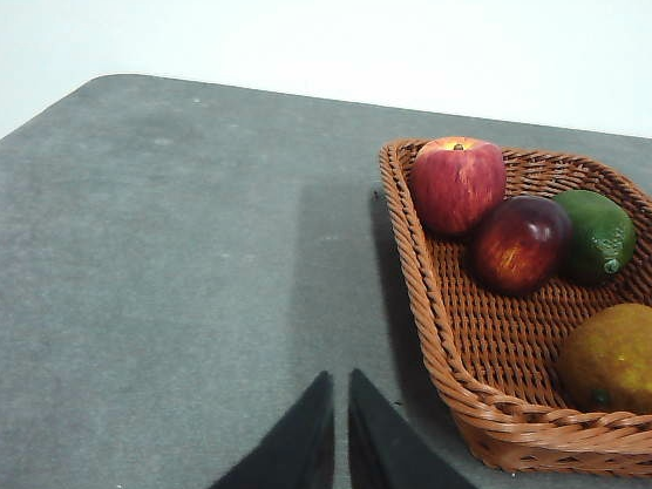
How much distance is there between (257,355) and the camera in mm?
295

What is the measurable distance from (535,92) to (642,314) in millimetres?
528

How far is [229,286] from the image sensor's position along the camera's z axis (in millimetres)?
348

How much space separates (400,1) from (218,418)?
1.894ft

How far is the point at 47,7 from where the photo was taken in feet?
2.164

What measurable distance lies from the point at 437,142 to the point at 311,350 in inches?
7.59

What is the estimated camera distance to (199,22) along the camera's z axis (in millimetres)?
679

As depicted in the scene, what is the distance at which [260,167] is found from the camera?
20.35 inches

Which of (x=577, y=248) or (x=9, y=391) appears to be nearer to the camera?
(x=9, y=391)

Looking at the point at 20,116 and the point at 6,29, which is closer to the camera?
the point at 6,29

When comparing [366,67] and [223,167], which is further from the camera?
[366,67]

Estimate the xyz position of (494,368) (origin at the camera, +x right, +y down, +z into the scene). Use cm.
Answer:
(9.3, 6.9, 29.1)

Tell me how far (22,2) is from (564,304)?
0.686 metres

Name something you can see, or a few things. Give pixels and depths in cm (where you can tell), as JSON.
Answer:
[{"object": "yellowish fruit", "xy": [629, 358], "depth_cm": 24.5}, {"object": "red apple", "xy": [459, 185], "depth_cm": 36.9}, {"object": "brown woven wicker basket", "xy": [474, 362]}, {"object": "dark purple round fruit", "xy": [518, 243], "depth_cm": 32.5}, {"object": "green lime-like fruit", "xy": [597, 235], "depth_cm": 34.5}]

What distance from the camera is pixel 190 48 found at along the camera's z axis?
695mm

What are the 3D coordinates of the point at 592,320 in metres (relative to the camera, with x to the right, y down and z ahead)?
(0.139, 0.040, 0.275)

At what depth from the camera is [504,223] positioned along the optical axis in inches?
13.07

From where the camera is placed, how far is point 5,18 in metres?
0.661
